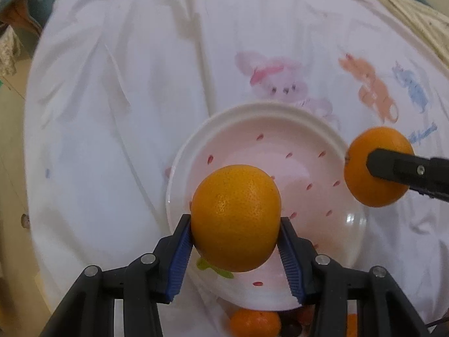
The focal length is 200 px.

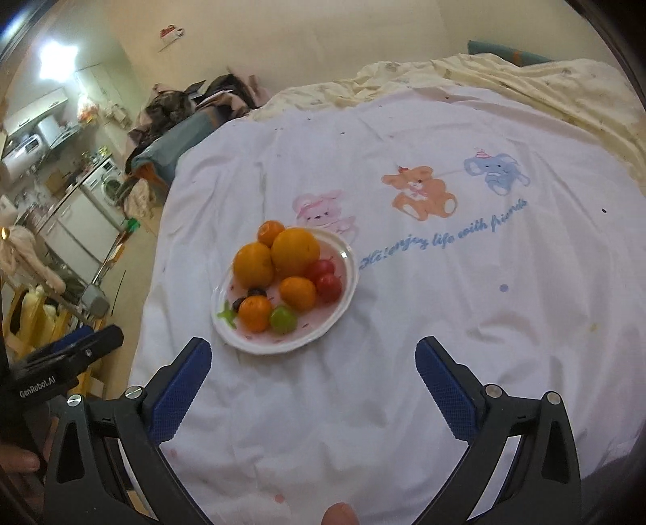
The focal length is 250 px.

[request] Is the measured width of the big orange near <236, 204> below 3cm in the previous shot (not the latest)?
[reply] no
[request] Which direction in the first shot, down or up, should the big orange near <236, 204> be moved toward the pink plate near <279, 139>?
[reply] up
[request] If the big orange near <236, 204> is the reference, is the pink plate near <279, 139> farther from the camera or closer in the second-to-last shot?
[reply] farther
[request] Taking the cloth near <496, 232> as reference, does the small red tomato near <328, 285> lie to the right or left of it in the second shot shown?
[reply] left
